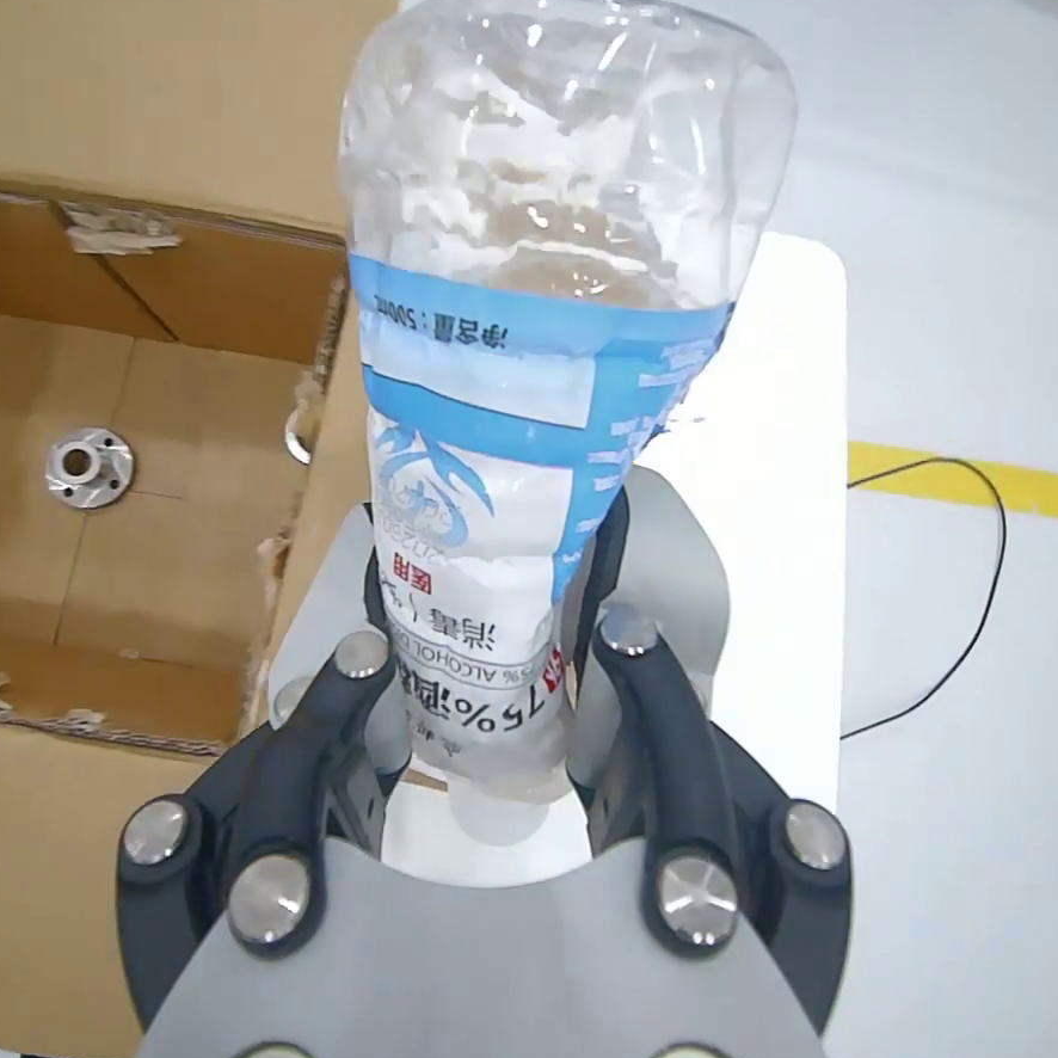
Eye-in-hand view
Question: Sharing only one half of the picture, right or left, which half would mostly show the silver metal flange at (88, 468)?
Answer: left

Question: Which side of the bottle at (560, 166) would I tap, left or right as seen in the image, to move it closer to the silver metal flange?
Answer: right

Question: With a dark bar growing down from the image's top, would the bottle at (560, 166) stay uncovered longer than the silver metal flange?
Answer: no

